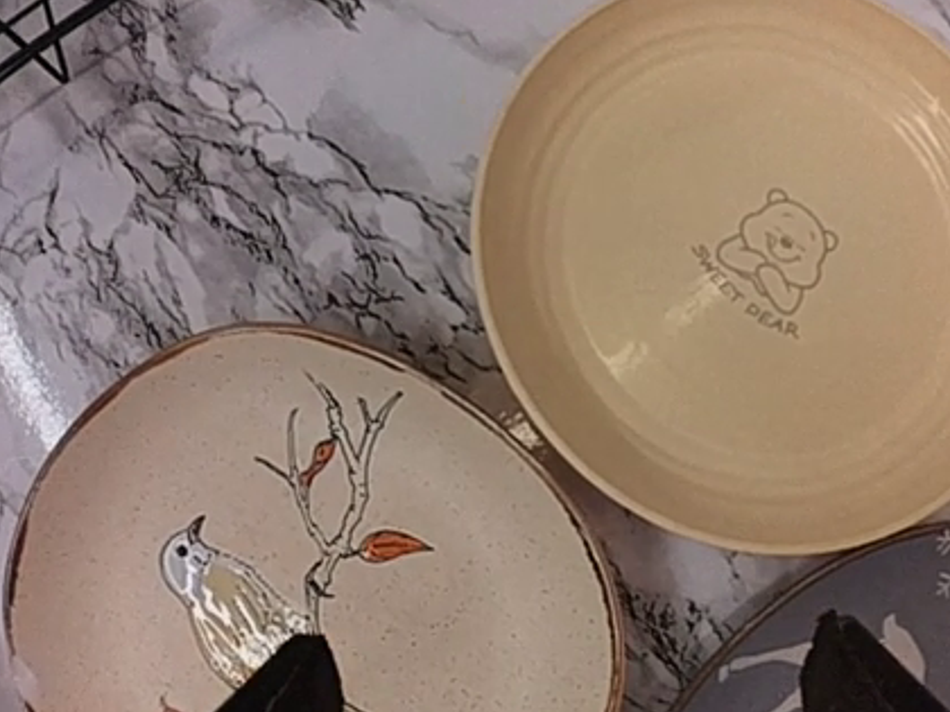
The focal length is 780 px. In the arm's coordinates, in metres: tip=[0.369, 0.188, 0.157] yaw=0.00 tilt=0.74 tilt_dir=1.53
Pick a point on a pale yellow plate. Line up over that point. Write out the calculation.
Pale yellow plate: pixel (763, 263)
Going straight down, the gripper lands at: (548, 574)
Offset right in the picture ≈ 0.073 m
Offset up in the picture ≈ 0.098 m
Picture right, in the arm's axes = (cos(yaw), sin(yaw)) = (cos(0.00), sin(0.00)) = (1.000, 0.000)
Picture up, in the arm's axes = (-sin(yaw), cos(yaw)) = (0.000, 1.000)
Move = offset right × picture right + offset up × picture up = 0.073 × (1.000, 0.000) + 0.098 × (0.000, 1.000) = (0.073, 0.098) m
Goal = tip + move = (0.369, 0.188) + (0.073, 0.098) = (0.442, 0.286) m
Length of the move = √(0.073² + 0.098²) = 0.122 m
Lined up to begin with (within 0.02 m)? 0.122 ≥ 0.02, so no
